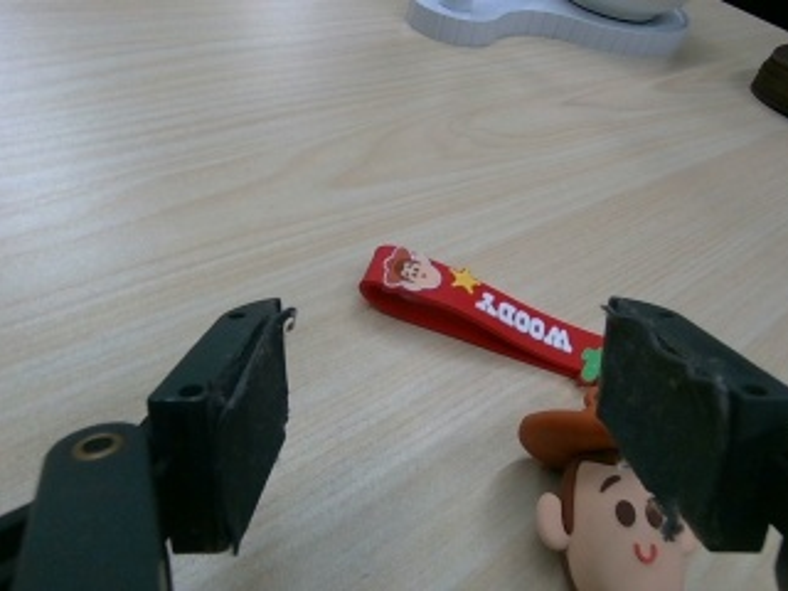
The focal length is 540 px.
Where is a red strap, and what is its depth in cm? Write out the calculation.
Pixel: (424, 291)
Edge pixels: (474, 342), (493, 288)
Size in the image = sqrt((493 - 474)**2 + (342 - 288)**2) = 57 px
Real size ~ 1.7 cm
Depth = focal length * real size / size in the image = 540 * 1.7 / 57 = 16.1 cm
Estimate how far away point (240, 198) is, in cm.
18.7
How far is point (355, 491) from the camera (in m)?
0.12
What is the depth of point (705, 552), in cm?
12.0
